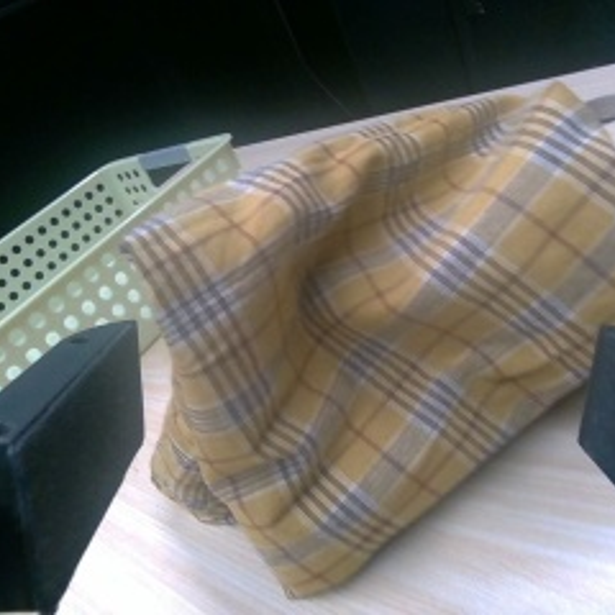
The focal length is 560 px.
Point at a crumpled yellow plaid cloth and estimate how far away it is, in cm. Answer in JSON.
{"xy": [406, 280], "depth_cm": 18.4}
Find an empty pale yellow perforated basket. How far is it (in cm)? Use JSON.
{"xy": [21, 308], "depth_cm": 32.8}
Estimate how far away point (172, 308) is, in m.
0.145
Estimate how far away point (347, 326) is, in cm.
18.8
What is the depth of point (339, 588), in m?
0.197
